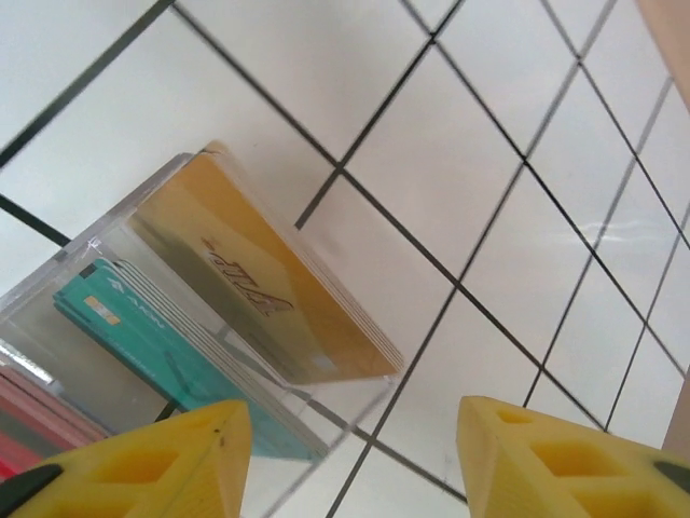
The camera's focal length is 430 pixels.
Question: Based on this wrist cam shot, is the teal credit card @ column 99, row 301 left of where the TCP is now?
Answer: yes

Question: by how far is the teal credit card @ column 99, row 301 above or below the gripper axis in the wrist cam image
(Unit: cm) Digits only. Positive means down.
Answer: -1.0

Question: How far must I push the gripper forward so the fingertips line up with the teal credit card @ column 99, row 301 in cm? Digits only.
Answer: 3.2

